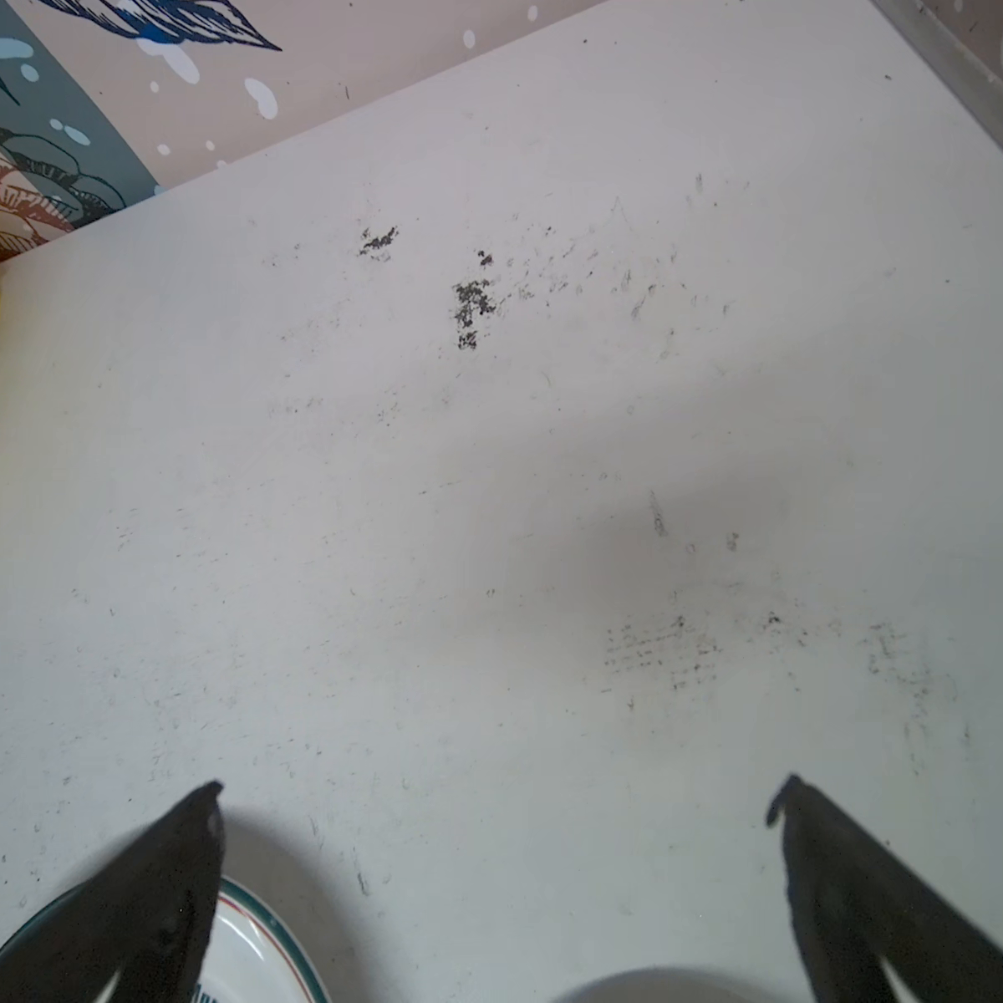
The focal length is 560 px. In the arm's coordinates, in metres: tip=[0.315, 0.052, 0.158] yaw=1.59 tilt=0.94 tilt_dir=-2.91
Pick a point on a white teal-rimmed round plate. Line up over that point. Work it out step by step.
White teal-rimmed round plate: at (253, 966)
Where the gripper would land: (601, 794)
Offset right in the picture ≈ -0.139 m
Offset up in the picture ≈ -0.056 m
Picture right, in the arm's axes = (cos(yaw), sin(yaw)) = (cos(1.59), sin(1.59)) = (-0.019, 1.000)
Picture up, in the arm's axes = (-sin(yaw), cos(yaw)) = (-1.000, -0.019)
Move = offset right · picture right + offset up · picture up = -0.139 · (-0.019, 1.000) + (-0.056) · (-1.000, -0.019) = (0.059, -0.138) m
Target = tip + move = (0.315, 0.052) + (0.059, -0.138) = (0.374, -0.086) m
Distance to move = √(0.059² + (-0.138)²) = 0.150 m
Lined up already (within 0.02 m)? 0.150 ≥ 0.02, so no
